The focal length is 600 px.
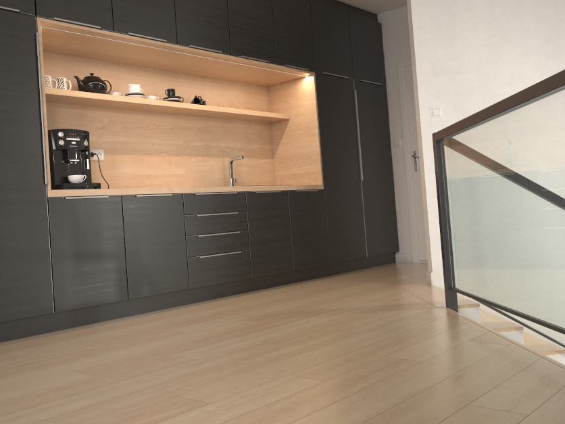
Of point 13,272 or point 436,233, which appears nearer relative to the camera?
point 13,272

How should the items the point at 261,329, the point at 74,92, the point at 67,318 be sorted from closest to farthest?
the point at 261,329 < the point at 67,318 < the point at 74,92

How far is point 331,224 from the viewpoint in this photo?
18.3 feet

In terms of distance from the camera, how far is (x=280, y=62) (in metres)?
5.19

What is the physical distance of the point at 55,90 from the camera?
159 inches

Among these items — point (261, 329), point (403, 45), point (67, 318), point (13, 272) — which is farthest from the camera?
point (403, 45)

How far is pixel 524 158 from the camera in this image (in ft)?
7.61

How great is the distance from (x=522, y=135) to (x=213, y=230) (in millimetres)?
2692

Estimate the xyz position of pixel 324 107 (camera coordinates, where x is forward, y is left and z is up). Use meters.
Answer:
(5.60, -0.39, 0.98)

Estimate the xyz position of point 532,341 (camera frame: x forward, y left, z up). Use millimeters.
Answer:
(3744, -1573, -811)

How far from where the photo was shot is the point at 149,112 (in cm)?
489

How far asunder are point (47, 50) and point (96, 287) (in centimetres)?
174

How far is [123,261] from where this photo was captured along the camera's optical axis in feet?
13.0

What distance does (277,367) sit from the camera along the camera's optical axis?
7.78 ft

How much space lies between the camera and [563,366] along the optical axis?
207cm

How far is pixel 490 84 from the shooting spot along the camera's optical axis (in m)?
4.40

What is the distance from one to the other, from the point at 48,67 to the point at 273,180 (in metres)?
2.37

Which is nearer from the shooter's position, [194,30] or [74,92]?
[74,92]

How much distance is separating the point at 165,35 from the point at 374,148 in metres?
2.65

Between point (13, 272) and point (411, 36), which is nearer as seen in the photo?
point (13, 272)

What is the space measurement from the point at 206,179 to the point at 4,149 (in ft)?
6.73

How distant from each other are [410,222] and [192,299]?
2.80 meters

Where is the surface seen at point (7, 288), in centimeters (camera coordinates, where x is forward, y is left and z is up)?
(343, 154, -43)
